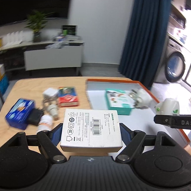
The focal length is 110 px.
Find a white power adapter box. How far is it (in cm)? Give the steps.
Position in the image: (91, 129)
Opposite edges: (62, 130), (120, 132)
Size in the image = √((120 − 62)² + (132 − 130)²) = 58 px
Actual size ≈ 7.0 cm
Depth = focal length × actual size ÷ size in the image = 110 × 7.0 ÷ 58 = 13.3 cm
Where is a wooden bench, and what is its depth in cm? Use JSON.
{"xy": [30, 86], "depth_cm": 38.7}
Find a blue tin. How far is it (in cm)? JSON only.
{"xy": [20, 111], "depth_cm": 23.4}
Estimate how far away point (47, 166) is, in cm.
5.0
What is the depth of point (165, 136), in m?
0.08
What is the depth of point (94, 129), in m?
0.13
